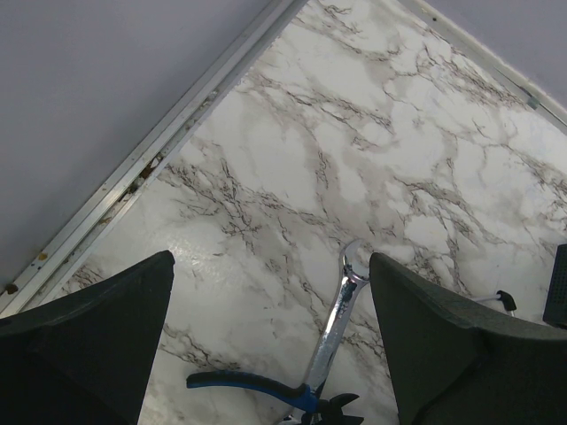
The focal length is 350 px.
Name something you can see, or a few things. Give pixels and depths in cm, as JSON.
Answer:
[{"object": "wrench", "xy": [341, 310], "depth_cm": 34.0}]

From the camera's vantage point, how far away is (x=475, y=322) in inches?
2.92

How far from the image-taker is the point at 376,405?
32.9cm

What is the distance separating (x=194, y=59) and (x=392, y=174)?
9.68 inches

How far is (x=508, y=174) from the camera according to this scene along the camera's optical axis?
43.0 cm

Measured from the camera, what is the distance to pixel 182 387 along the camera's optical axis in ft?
0.956

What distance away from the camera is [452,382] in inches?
2.96

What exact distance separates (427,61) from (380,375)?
37.8 cm

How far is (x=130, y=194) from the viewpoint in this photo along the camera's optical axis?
0.330 meters

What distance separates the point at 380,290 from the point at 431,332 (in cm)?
4.5

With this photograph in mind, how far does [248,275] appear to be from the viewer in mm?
326

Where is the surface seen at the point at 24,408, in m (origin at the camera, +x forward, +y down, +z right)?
(0.067, 0.038, -0.051)

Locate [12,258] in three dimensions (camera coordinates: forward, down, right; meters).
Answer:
(0.283, 0.034, -0.226)

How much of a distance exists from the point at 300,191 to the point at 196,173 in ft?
0.346

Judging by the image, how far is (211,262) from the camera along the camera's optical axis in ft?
1.050

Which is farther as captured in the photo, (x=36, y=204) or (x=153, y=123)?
(x=153, y=123)

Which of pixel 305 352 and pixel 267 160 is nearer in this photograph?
pixel 305 352

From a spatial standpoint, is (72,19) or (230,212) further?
(230,212)
